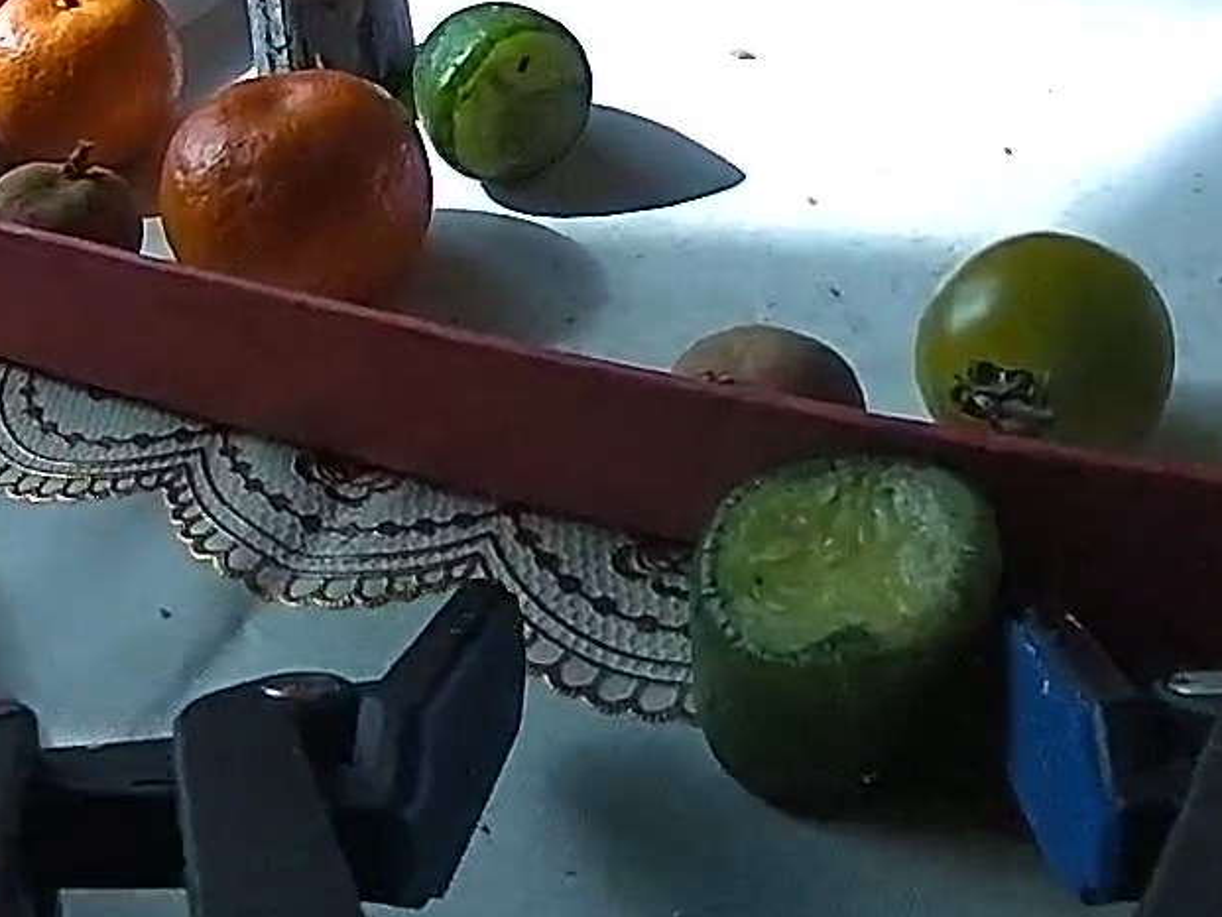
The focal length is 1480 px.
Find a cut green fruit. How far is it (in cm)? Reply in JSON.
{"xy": [837, 581], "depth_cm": 15.0}
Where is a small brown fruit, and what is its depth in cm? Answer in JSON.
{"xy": [60, 189], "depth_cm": 22.6}
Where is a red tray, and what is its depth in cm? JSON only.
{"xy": [1197, 563], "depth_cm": 15.8}
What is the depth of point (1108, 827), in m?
0.091
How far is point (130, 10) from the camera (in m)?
0.266
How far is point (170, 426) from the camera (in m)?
0.217
